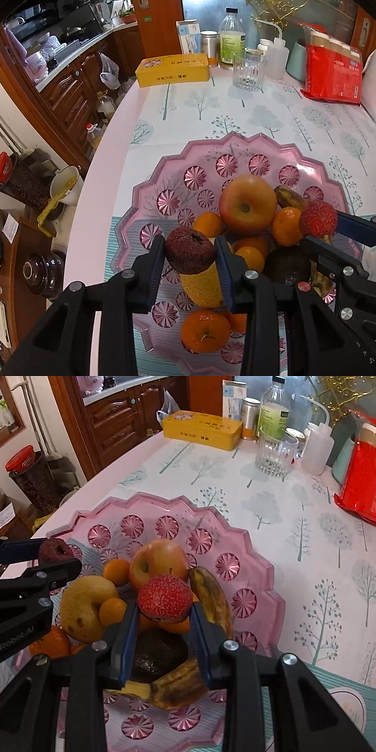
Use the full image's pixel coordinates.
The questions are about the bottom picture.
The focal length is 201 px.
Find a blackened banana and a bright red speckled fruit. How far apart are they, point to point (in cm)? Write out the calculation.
Blackened banana: at (211, 592), depth ~ 17.6 cm
Bright red speckled fruit: at (165, 598), depth ~ 10.8 cm
Difference in the image plane ~ 4.3 cm
Depth difference = 17.6 - 10.8 = 6.8 cm
Straight-line distance = sqrt(difference in the image plane**2 + depth difference**2) = sqrt(4.3**2 + 6.8**2) = 8.0 cm
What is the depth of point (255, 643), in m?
0.150
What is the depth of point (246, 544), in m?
0.186
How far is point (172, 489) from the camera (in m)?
0.334
